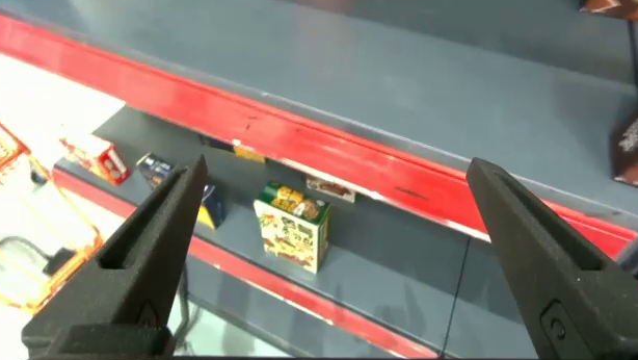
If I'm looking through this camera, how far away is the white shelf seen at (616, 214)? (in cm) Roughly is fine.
white shelf not visible
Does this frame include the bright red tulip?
no
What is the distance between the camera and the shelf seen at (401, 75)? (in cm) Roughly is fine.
28 cm
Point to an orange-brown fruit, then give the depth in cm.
can't see any orange-brown fruit
